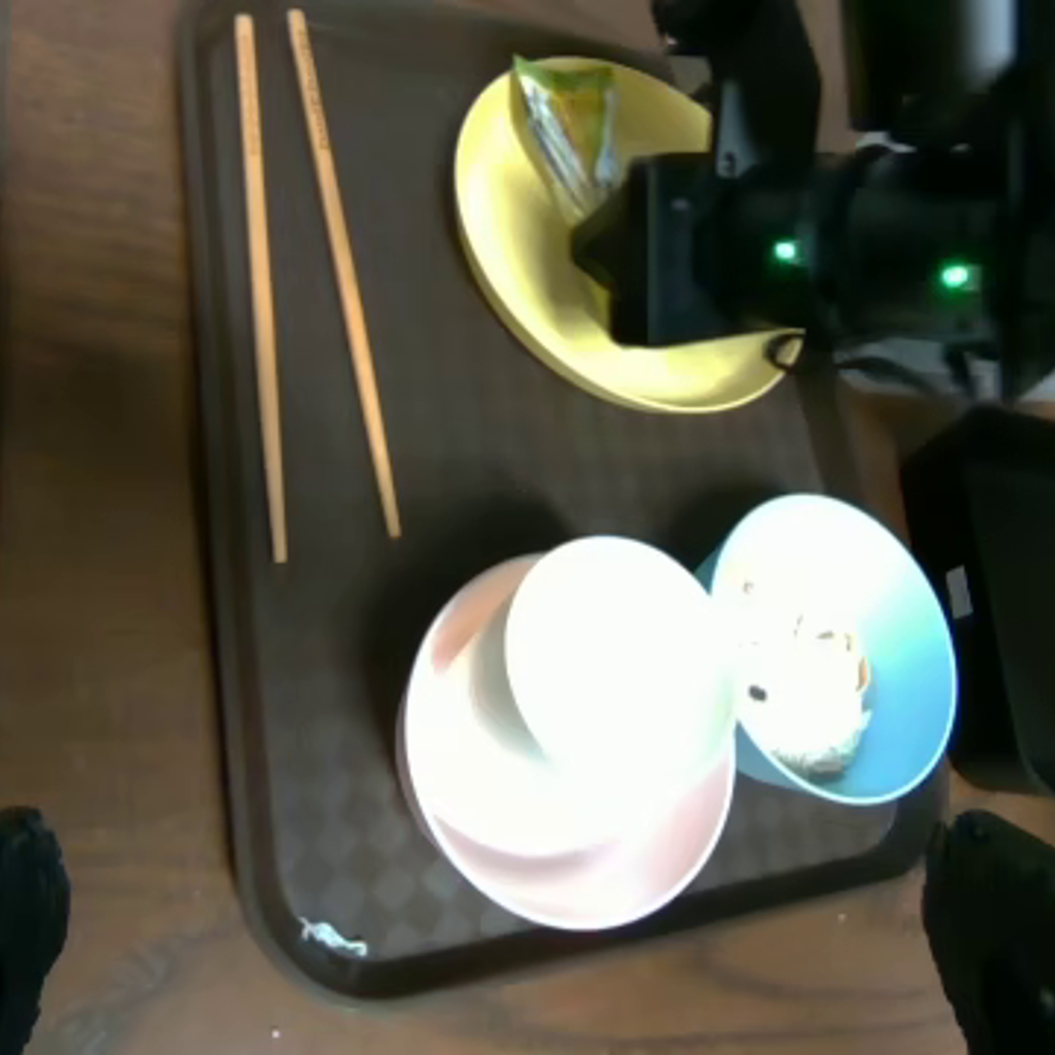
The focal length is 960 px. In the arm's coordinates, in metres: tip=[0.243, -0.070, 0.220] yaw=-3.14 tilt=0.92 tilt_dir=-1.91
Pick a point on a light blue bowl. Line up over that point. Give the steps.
Light blue bowl: pixel (810, 540)
Where the gripper would land: (179, 897)
Gap right in the image ≈ 0.238 m
Gap up in the image ≈ 0.148 m
Image right, in the arm's axes = (cos(yaw), sin(yaw)) = (cos(-3.14), sin(-3.14)) = (-1.000, -0.002)
Image up, in the arm's axes = (-sin(yaw), cos(yaw)) = (0.002, -1.000)
Move = gap right × image right + gap up × image up = 0.238 × (-1.000, -0.002) + 0.148 × (0.002, -1.000) = (-0.238, -0.148) m
New position = tip + move = (0.243, -0.070) + (-0.238, -0.148) = (0.005, -0.218) m
Length of the move = √((-0.238)² + (-0.148)²) = 0.280 m
Lined up to begin with (within 0.02 m)? 0.280 ≥ 0.02, so no
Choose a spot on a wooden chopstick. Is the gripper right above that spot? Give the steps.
Wooden chopstick: pixel (358, 353)
Where the gripper would land: (179, 897)
Gap right in the image ≈ 0.040 m
Gap up in the image ≈ 0.199 m
Image right, in the arm's axes = (cos(yaw), sin(yaw)) = (cos(-3.14), sin(-3.14)) = (-1.000, -0.002)
Image up, in the arm's axes = (-sin(yaw), cos(yaw)) = (0.002, -1.000)
Move = gap right × image right + gap up × image up = 0.040 × (-1.000, -0.002) + 0.199 × (0.002, -1.000) = (-0.040, -0.199) m
New position = tip + move = (0.243, -0.070) + (-0.040, -0.199) = (0.203, -0.269) m
Length of the move = √((-0.040)² + (-0.199)²) = 0.203 m
Lined up (within 0.02 m)? 0.203 ≥ 0.02, so no
